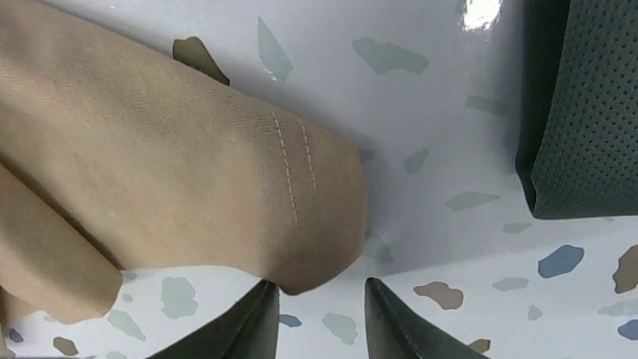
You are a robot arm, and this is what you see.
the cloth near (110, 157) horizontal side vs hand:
left
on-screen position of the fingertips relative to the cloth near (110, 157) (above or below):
below
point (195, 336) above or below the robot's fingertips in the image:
below
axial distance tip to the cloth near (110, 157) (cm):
1.7
